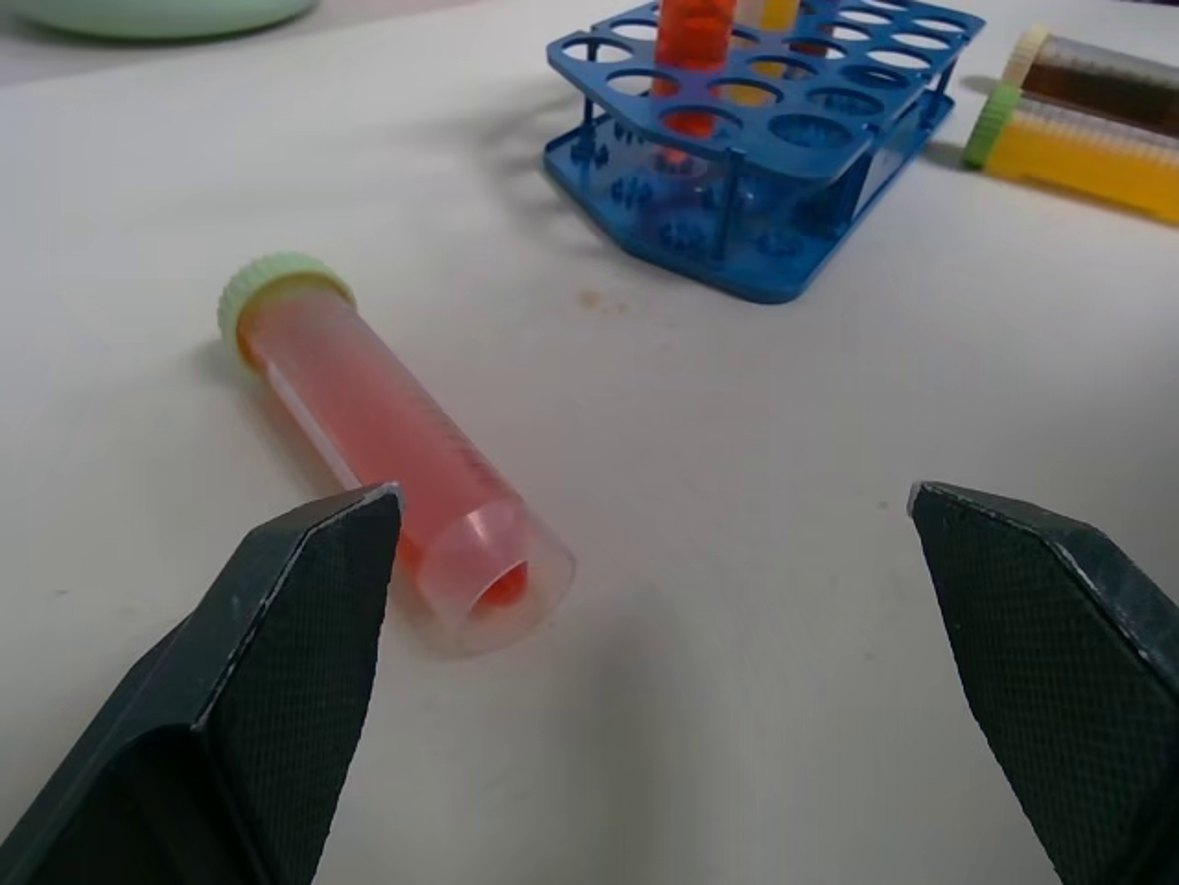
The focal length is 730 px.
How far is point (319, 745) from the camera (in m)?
0.073
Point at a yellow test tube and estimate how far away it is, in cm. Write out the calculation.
Pixel: (1028, 139)
Endpoints: (1070, 189), (1093, 117)
Size in pixels = sqrt((1093 - 1070)**2 + (189 - 117)**2) = 76 px
Real size ~ 3.1 cm
Distance from the camera = focal length * real size / size in pixels = 730 * 3.1 / 76 = 29.8 cm
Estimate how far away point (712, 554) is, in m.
0.162
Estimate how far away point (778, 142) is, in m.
0.229
